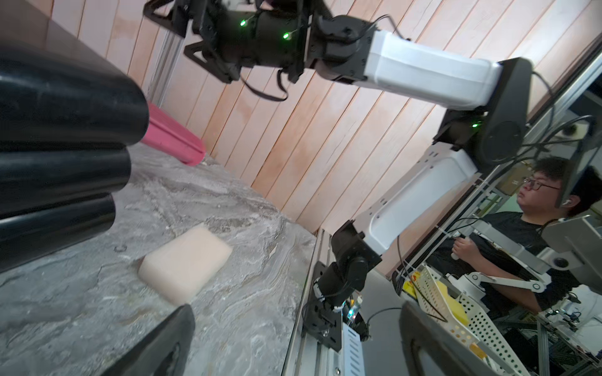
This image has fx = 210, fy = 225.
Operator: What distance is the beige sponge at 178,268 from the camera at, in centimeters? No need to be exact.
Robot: Its depth is about 26 centimeters.
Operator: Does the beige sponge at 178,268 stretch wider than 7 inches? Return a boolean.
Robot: false
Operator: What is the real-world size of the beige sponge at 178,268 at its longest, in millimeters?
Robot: Estimated 106 millimeters.
